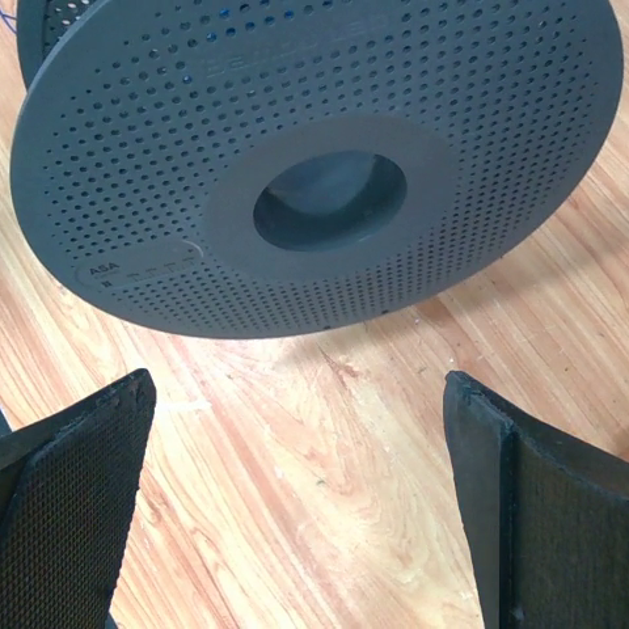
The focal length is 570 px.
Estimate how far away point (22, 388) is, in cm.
37.2
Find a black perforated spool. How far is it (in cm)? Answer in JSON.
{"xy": [194, 92], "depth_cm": 13.8}
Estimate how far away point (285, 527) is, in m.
0.327
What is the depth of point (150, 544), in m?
0.342
